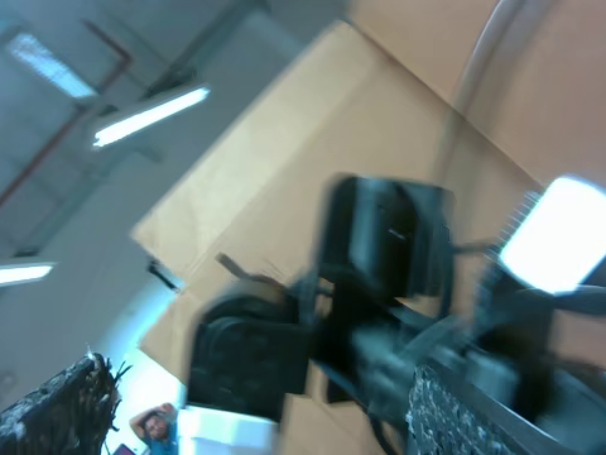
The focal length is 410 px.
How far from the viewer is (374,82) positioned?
90.9 cm

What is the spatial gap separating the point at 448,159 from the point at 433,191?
0.739m

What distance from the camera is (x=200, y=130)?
3507 millimetres

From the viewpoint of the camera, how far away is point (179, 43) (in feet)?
11.173

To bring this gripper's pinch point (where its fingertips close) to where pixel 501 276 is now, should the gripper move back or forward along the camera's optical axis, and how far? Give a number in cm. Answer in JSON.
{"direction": "forward", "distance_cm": 7.2}

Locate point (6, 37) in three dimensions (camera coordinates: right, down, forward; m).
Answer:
(-1.500, -0.965, 1.930)

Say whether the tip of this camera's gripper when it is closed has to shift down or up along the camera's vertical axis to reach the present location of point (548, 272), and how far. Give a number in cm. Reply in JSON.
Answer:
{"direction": "up", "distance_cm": 1.9}

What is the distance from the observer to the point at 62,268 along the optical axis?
10.733ft

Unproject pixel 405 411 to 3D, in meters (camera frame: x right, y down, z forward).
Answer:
(0.045, 0.081, 0.184)

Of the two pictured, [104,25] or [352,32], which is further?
[104,25]

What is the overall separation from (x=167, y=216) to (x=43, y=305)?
3126mm

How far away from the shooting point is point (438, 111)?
0.908m

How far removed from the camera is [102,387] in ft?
0.271

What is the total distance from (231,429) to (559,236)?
0.174 metres

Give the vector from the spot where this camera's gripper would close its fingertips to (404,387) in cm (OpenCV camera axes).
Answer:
(5.3, 3.7, 9.2)

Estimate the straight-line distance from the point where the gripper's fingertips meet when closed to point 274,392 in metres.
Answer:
0.126

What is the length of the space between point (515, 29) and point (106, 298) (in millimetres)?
3429

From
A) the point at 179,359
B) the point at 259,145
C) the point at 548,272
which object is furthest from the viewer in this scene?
the point at 259,145

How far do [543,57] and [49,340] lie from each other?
3.755 meters

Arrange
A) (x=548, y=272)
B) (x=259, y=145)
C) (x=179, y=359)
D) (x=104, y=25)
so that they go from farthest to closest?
(x=104, y=25) → (x=259, y=145) → (x=179, y=359) → (x=548, y=272)

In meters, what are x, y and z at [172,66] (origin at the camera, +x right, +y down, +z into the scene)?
(-1.132, -1.392, 3.437)

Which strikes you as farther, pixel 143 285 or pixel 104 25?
pixel 143 285

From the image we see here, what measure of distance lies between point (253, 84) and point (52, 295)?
2.487m

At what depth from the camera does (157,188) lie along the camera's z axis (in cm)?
342.4

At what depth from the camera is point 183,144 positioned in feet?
11.431

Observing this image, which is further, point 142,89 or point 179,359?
point 142,89

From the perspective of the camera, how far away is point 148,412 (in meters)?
3.224
